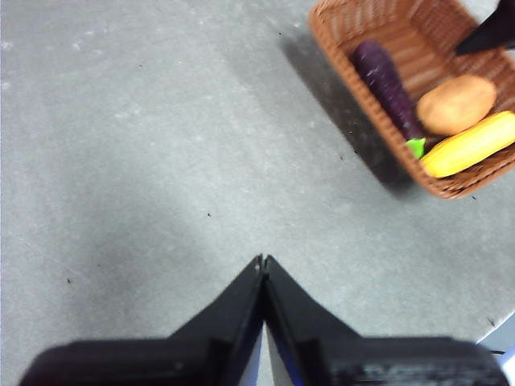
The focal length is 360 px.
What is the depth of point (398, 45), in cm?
53.3
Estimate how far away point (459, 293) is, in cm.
40.7
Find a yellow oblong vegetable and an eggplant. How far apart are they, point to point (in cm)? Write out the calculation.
Yellow oblong vegetable: pixel (467, 148), depth ≈ 40.5 cm
Eggplant: pixel (374, 66), depth ≈ 46.2 cm
Difference across the image ≈ 14.0 cm
Depth difference = 46.2 − 40.5 = 5.7 cm
Total distance = √(difference across the image² + depth difference²) = √(14.0² + 5.7²) = 15.1 cm
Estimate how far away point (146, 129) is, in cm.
44.5
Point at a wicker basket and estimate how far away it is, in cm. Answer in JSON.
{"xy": [421, 31], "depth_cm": 54.0}
